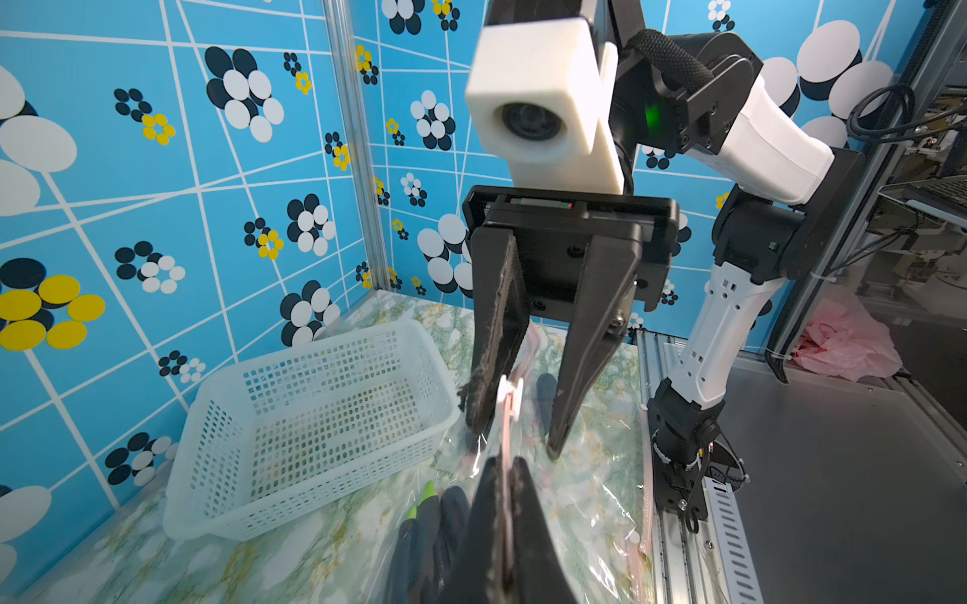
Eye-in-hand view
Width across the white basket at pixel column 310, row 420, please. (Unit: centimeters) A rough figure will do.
about 26 centimeters

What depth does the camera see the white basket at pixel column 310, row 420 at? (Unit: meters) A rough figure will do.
about 0.61 meters

